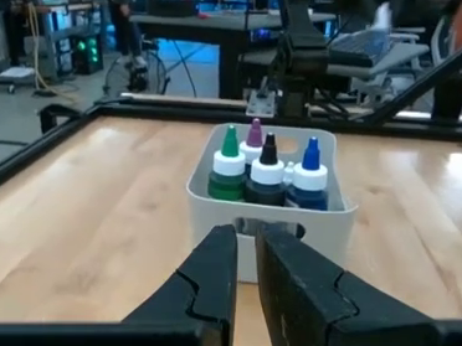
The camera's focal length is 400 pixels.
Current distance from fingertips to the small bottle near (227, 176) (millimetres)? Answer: 238 mm
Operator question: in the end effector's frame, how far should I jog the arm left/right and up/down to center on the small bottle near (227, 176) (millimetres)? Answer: right 9 mm, then down 74 mm
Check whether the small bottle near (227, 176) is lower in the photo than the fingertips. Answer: no
